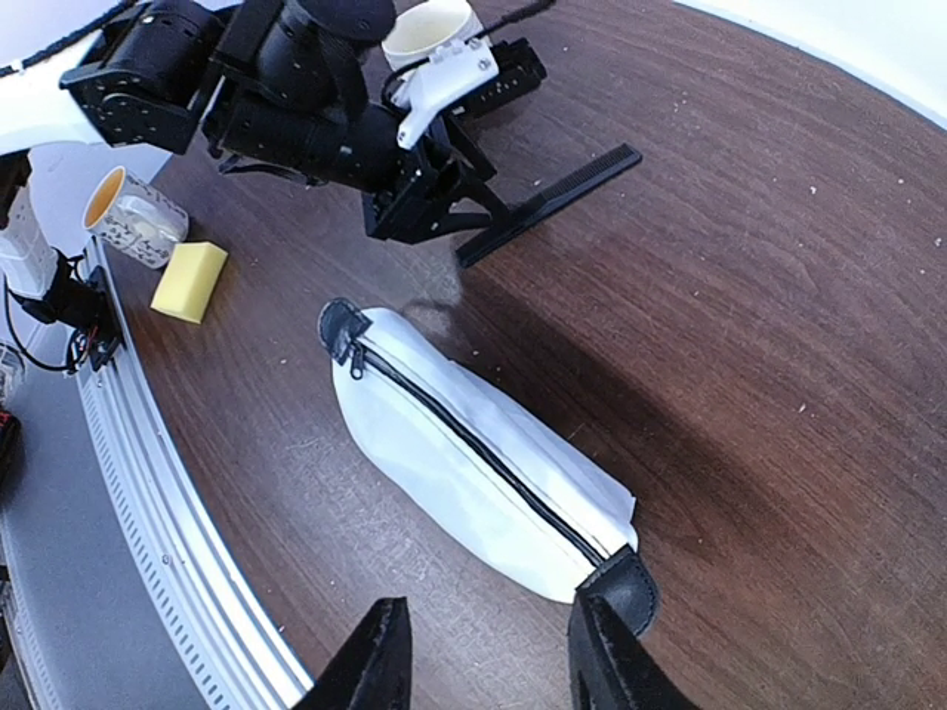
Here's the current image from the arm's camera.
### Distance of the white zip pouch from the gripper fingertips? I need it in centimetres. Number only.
12.4

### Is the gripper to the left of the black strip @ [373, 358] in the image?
no

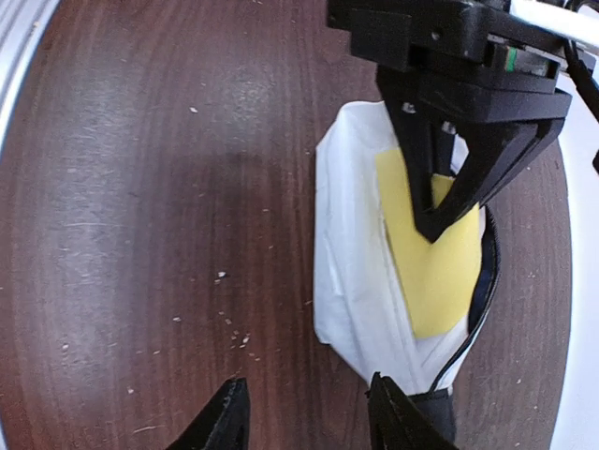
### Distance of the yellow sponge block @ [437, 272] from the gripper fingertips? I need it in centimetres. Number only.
8.1

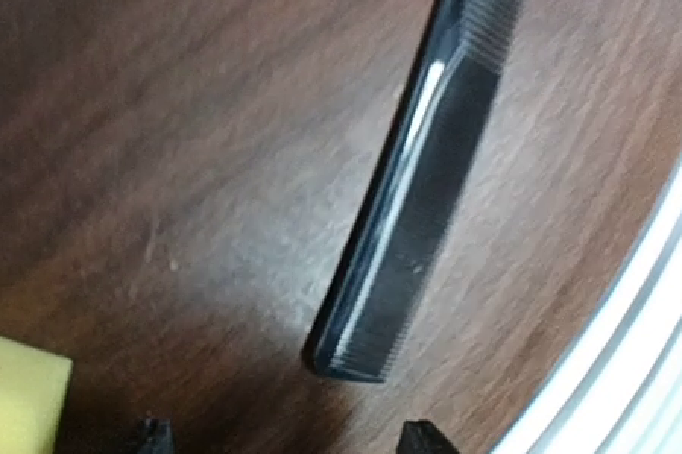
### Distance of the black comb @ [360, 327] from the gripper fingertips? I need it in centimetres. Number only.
3.4

